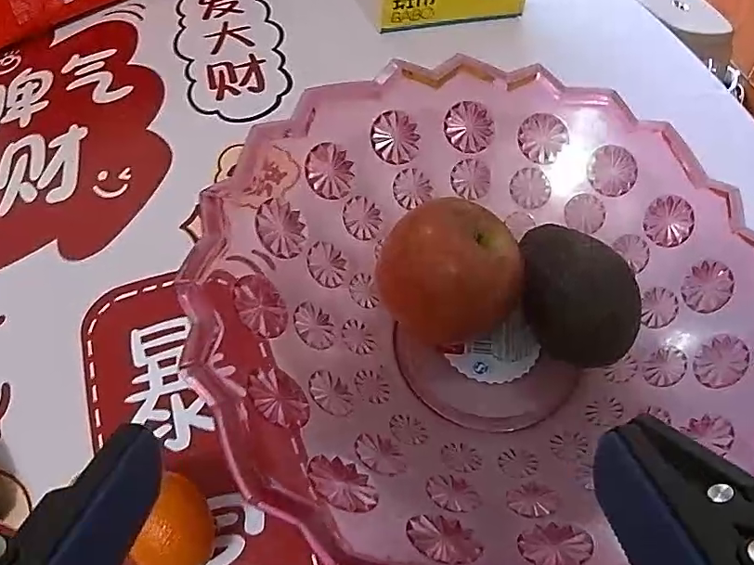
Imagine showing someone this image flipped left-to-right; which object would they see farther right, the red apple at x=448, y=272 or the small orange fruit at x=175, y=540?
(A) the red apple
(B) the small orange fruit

B

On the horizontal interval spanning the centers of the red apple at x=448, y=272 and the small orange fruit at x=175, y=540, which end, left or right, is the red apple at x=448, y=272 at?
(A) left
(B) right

B

